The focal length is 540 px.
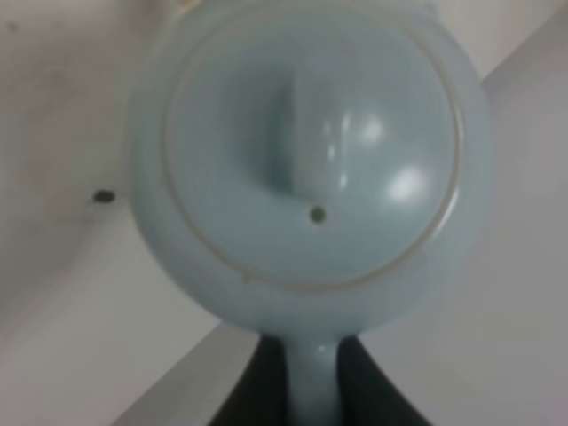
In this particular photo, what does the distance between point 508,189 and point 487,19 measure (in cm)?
14.7

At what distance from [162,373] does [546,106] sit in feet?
1.318

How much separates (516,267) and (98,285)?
33.5 centimetres

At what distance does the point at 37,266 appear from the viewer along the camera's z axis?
8.46 inches

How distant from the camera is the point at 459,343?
432 millimetres

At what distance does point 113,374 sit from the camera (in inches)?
12.66

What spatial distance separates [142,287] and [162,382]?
0.434 feet

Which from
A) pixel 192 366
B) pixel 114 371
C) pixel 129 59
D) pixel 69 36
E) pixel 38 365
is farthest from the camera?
pixel 192 366

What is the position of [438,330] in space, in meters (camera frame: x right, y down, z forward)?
(0.123, 0.094, 0.439)

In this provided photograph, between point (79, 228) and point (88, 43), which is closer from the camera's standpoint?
point (88, 43)

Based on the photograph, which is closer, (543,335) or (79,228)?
(79,228)

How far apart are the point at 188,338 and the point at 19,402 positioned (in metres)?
0.123

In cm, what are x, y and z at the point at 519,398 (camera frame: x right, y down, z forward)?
(17.2, 13.7, 40.5)

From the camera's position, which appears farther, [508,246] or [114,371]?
[508,246]

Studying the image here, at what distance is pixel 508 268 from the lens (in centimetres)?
44.6

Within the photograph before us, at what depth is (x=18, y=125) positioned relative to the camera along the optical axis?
0.553ft

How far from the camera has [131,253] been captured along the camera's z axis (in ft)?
0.840

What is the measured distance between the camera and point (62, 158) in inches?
7.47

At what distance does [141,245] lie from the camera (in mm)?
258

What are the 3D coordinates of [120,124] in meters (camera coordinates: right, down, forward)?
(-0.061, -0.033, 0.199)

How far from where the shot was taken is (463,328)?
435 mm

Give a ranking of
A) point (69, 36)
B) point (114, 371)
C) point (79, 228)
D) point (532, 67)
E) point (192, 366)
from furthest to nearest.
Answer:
point (532, 67) → point (192, 366) → point (114, 371) → point (79, 228) → point (69, 36)

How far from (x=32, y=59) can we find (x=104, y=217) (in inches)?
3.22
